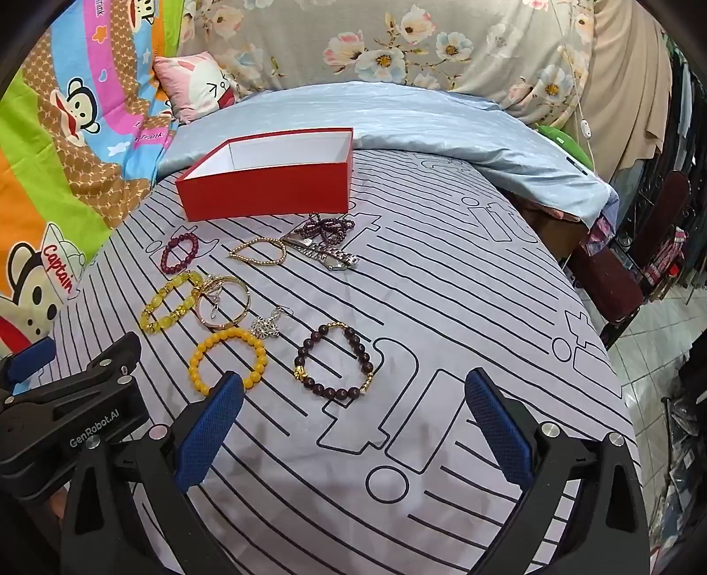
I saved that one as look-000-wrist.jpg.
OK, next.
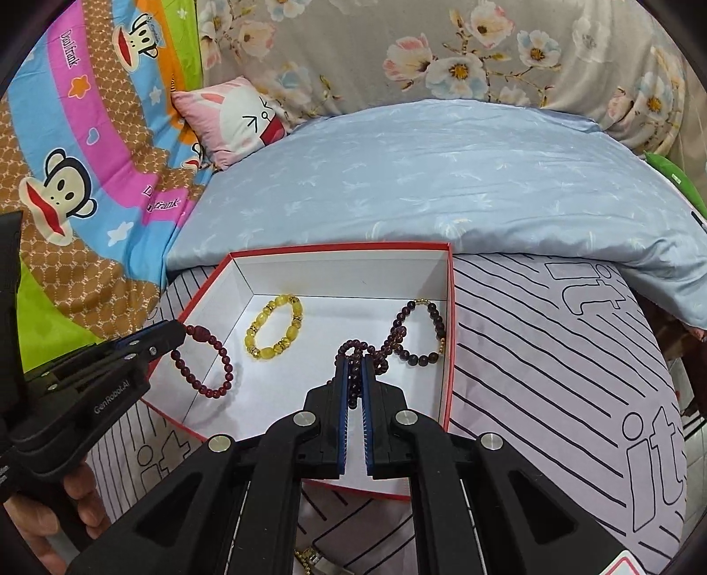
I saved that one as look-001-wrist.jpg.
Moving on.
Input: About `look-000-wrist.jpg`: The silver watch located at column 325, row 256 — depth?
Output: 268 millimeters
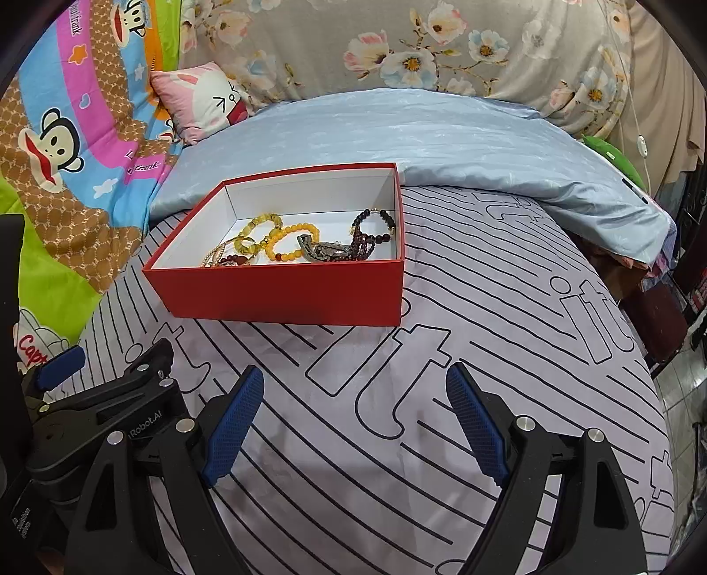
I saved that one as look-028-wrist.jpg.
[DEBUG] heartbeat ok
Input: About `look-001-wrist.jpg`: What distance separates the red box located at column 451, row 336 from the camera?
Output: 151 millimeters
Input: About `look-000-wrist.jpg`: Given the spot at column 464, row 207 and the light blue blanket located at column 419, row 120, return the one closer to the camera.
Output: The spot at column 464, row 207
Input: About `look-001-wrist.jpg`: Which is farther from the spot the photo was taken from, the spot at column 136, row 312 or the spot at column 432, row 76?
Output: The spot at column 432, row 76
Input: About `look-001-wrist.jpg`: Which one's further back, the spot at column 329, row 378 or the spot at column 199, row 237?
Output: The spot at column 199, row 237
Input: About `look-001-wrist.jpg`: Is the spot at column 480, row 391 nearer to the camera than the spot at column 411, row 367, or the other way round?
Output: The spot at column 480, row 391
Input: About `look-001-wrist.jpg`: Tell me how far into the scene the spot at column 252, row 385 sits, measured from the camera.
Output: 226 millimeters
